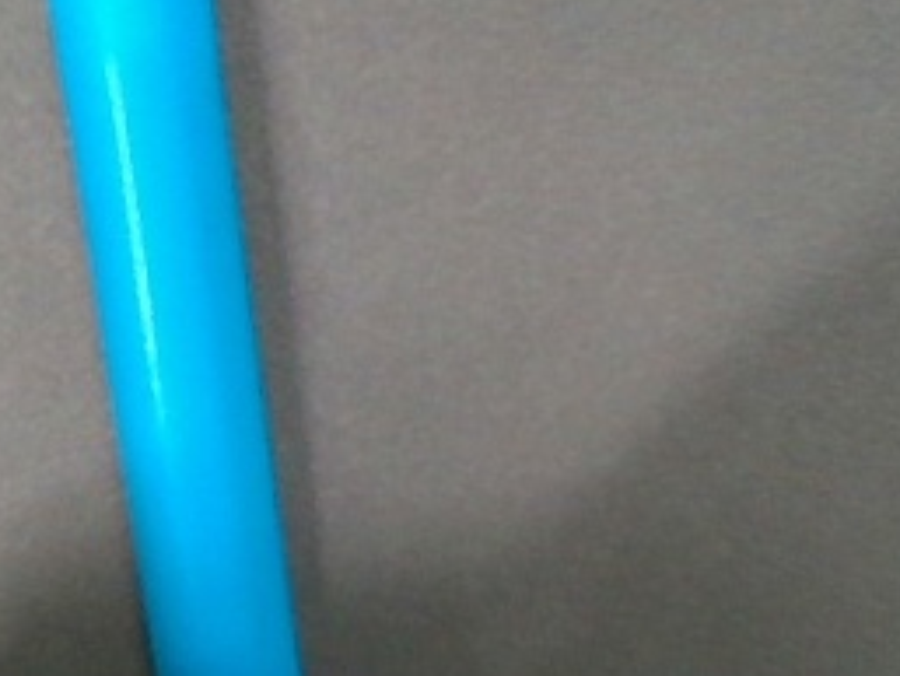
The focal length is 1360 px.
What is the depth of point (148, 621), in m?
0.142
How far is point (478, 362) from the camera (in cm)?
14.4
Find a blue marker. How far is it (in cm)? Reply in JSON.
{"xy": [134, 5], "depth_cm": 12.4}
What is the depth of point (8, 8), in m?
0.139
